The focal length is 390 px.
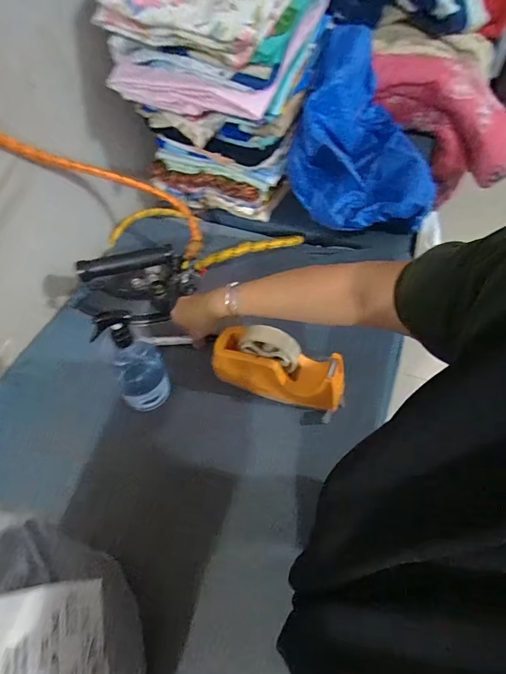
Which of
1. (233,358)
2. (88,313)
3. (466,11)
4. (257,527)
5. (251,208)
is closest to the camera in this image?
(257,527)

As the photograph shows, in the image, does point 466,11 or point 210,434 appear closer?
point 210,434

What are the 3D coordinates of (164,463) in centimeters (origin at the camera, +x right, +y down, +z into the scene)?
(-12.7, 18.1, 56.2)

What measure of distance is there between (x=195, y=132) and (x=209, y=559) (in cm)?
67.6

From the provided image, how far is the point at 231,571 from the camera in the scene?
18.97 inches

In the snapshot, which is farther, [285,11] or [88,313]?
[88,313]

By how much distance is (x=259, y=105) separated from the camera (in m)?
0.633

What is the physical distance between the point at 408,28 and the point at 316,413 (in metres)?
1.029

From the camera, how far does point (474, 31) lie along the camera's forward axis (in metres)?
1.027

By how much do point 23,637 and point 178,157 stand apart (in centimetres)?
81.8

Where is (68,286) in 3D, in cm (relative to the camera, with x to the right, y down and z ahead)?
(-33.9, -9.2, 72.1)

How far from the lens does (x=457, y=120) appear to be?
3.277ft

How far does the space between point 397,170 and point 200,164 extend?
40.0 centimetres

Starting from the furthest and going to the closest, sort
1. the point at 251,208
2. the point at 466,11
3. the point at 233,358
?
the point at 466,11 → the point at 251,208 → the point at 233,358

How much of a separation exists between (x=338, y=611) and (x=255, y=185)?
2.466 feet

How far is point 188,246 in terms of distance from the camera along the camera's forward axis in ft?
2.357

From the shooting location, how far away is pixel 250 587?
1.547 feet

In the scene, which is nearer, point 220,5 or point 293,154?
point 220,5

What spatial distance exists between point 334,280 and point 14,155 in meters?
0.477

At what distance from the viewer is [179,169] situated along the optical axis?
0.837m

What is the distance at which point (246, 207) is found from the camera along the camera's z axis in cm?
86.5

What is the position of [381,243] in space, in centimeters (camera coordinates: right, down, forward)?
(27.3, -19.8, 83.1)

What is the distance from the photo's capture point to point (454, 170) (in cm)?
115.1
